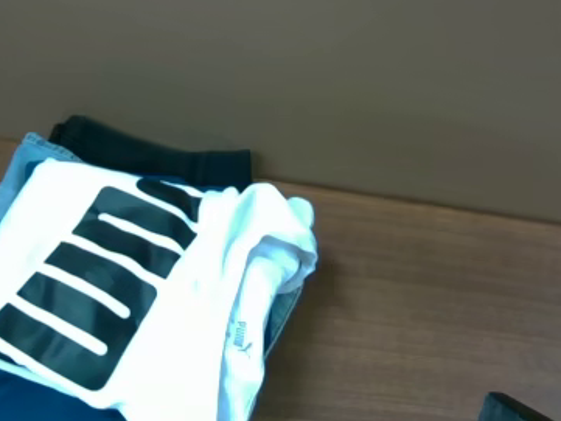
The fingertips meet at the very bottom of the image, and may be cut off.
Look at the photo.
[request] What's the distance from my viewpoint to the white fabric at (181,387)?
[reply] 311 millimetres
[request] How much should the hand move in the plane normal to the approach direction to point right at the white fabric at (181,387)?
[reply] left: 33 millimetres; down: 147 millimetres
